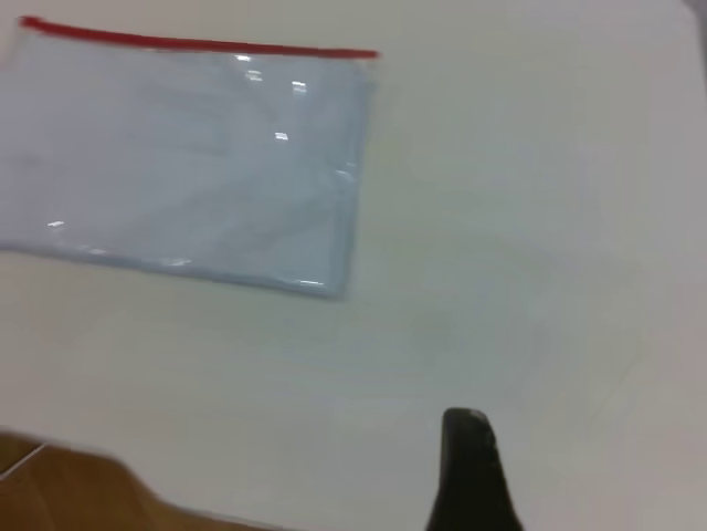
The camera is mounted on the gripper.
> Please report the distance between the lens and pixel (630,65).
Roughly 647 mm.
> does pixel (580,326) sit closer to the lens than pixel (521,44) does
Yes.
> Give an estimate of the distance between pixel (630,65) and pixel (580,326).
Roughly 288 mm.
